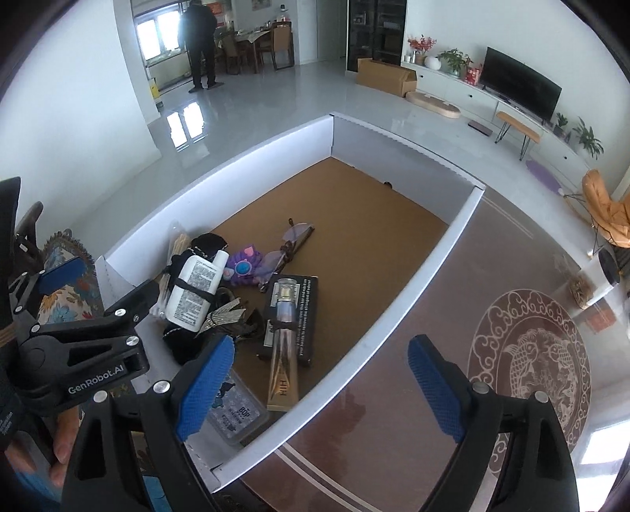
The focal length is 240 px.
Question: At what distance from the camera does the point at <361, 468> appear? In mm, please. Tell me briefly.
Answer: 201 millimetres or so.

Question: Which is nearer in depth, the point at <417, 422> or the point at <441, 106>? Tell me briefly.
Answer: The point at <417, 422> is the nearer one.

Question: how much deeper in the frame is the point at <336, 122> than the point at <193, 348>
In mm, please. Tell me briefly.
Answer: 159 millimetres.

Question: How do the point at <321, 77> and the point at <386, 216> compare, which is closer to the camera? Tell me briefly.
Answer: The point at <386, 216>, it seems.

